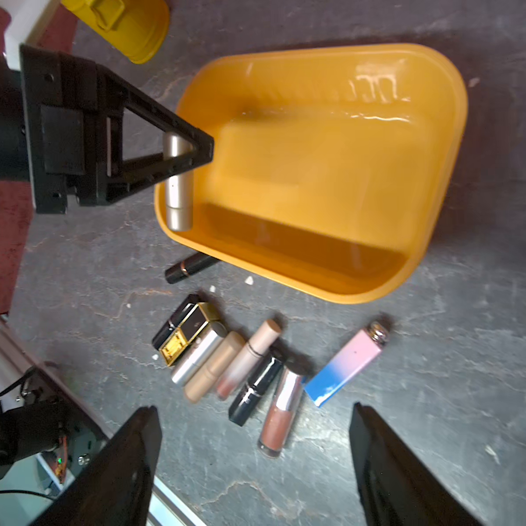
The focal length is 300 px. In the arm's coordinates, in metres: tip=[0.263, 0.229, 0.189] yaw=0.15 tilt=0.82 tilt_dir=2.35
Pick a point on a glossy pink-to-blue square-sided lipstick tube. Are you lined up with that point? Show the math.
Glossy pink-to-blue square-sided lipstick tube: pixel (363, 347)
Where the gripper would land if it went straight down: (361, 360)
Error right in the image ~ 0.001 m
Error up in the image ~ 0.009 m
Image right, in the arm's axes = (cos(yaw), sin(yaw)) = (cos(0.15), sin(0.15)) = (0.989, 0.149)
Image up, in the arm's axes = (-sin(yaw), cos(yaw)) = (-0.149, 0.989)
Move = error right * image right + error up * image up = 0.001 * (0.989, 0.149) + 0.009 * (-0.149, 0.989) = (0.000, 0.009) m
Target = tip + move = (0.263, 0.229) + (0.000, 0.009) = (0.263, 0.238) m
Length of the move = sqrt(0.000**2 + 0.009**2) = 0.009 m
Lined up (within 0.02 m)? 0.009 < 0.02, so yes
